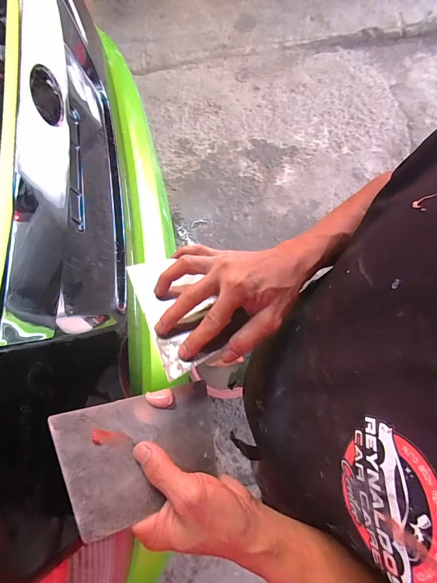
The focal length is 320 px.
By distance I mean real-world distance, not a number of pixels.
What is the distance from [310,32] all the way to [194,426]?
2.561 meters

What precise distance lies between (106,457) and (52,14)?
2.532 feet

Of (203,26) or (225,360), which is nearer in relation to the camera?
(225,360)

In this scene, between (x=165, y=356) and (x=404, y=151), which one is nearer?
(x=165, y=356)

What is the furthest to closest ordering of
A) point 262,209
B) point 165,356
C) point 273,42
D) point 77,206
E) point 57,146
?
1. point 273,42
2. point 262,209
3. point 77,206
4. point 57,146
5. point 165,356

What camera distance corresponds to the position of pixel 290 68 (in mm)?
1924

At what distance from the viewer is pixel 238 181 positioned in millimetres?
1630

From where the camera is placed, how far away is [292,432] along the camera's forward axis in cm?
29.9

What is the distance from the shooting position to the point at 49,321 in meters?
0.363

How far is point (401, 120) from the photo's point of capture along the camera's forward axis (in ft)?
5.874

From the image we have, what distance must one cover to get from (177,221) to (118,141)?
74.5cm

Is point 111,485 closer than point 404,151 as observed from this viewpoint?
Yes

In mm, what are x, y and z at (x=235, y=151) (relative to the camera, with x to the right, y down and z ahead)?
(93, -749, 1695)

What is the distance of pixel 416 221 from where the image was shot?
229 mm

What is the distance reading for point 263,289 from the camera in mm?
301

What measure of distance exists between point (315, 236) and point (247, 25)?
234.0 cm

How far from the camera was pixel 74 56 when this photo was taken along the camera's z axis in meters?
0.662

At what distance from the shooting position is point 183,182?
162.2 cm

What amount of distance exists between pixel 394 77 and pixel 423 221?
2310 millimetres

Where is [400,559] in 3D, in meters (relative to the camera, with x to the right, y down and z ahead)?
(0.099, 0.146, 0.173)

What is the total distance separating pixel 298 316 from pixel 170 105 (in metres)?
1.862

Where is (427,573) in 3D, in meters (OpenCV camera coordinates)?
(0.104, 0.140, 0.158)

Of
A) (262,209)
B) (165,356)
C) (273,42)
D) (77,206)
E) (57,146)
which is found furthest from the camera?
(273,42)
